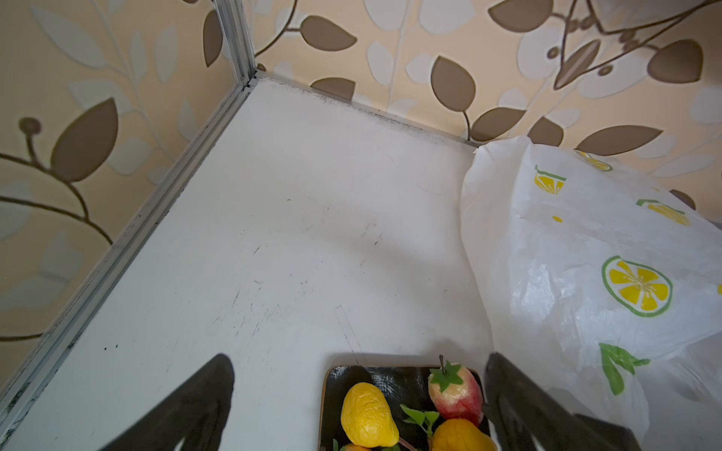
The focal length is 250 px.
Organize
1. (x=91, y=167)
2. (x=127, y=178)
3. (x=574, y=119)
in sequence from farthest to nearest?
(x=574, y=119) > (x=127, y=178) > (x=91, y=167)

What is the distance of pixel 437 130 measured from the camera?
0.561 meters

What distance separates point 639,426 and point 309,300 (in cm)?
36.3

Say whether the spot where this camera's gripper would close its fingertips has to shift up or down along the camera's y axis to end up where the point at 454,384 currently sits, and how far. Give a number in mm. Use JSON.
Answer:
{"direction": "down", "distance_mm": 118}

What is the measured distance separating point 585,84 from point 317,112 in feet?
1.564

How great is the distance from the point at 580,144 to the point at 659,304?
35.6cm

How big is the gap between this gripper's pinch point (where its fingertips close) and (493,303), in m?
0.259

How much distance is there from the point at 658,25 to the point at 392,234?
458mm

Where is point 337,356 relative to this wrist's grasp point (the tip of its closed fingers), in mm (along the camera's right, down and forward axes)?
(-30, 110, 237)

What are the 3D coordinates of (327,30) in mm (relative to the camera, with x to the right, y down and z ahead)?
(-61, -336, 463)

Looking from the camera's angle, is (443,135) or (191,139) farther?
(443,135)

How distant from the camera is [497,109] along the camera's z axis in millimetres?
499

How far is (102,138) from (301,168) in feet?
0.861

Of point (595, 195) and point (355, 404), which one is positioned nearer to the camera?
point (355, 404)

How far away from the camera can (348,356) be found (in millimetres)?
333

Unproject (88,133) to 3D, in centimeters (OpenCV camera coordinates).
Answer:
(-34.0, -10.7, 31.4)

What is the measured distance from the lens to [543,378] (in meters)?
0.266

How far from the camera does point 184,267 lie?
0.349 metres

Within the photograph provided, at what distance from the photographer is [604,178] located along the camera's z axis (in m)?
0.378

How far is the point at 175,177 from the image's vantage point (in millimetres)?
441

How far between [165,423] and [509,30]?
54.8cm

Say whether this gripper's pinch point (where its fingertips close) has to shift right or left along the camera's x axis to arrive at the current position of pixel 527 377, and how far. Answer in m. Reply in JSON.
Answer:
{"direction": "right", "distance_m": 0.053}

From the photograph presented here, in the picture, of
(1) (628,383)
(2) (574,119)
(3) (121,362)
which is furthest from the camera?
(2) (574,119)

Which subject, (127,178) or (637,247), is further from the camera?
(127,178)

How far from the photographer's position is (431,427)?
0.286 metres

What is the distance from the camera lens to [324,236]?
1.313 feet

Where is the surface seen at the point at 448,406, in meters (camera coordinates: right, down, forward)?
(0.098, 0.188, 0.279)
